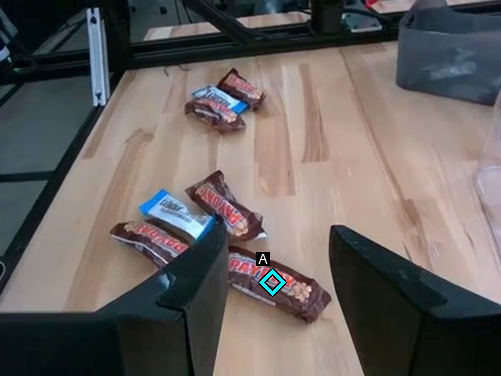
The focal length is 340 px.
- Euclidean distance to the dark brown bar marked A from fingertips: 16.3 cm
